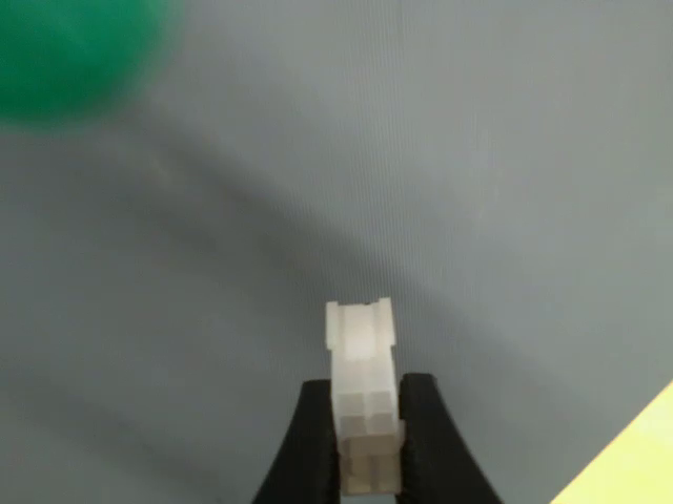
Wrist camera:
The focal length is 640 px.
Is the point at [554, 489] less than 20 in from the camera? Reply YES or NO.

YES

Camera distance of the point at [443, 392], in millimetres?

approximately 202 mm

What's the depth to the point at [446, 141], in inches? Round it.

approximately 7 in

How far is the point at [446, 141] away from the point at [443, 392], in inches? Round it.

approximately 3 in

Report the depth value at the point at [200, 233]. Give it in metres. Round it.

approximately 0.18 m

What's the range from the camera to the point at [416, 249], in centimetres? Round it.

approximately 18 cm

